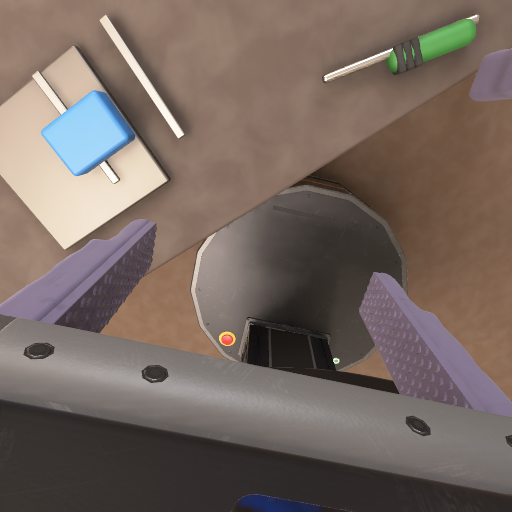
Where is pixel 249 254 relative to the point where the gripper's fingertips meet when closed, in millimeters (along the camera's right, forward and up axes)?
(-20, 764, 10)

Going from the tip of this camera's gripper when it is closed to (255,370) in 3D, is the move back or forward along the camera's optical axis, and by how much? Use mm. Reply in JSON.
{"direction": "back", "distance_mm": 112}

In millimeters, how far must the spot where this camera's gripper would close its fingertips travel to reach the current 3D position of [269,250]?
760

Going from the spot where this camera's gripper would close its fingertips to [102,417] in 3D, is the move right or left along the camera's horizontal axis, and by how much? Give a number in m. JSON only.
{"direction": "left", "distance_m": 0.027}

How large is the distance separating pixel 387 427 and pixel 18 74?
0.474 meters

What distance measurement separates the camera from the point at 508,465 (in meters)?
0.065

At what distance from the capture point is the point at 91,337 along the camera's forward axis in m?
0.071

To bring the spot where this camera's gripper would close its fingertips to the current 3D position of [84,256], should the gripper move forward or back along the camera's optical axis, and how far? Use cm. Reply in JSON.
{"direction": "back", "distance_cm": 6.0}

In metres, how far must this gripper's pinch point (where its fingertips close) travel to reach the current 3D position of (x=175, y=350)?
0.114

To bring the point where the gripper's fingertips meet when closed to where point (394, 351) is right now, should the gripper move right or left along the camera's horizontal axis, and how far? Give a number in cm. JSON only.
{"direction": "right", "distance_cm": 5.2}

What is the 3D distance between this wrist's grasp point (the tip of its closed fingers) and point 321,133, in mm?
264

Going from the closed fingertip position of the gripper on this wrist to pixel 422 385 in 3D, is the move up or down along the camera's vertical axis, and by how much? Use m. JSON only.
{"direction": "down", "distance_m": 0.037}

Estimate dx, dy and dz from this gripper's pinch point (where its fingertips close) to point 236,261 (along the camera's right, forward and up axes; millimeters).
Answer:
(-54, 772, -8)

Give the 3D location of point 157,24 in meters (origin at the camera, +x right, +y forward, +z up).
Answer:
(-0.099, 0.364, 0.232)

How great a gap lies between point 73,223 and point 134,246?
32.6 centimetres

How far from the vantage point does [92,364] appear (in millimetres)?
65

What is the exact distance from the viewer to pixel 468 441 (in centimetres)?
6.8

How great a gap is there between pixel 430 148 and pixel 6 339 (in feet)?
3.991

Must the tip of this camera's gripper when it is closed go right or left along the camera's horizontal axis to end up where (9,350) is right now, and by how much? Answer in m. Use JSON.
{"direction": "left", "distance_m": 0.046}

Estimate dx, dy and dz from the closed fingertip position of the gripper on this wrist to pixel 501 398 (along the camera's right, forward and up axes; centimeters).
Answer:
(6.7, -8.2, -3.4)
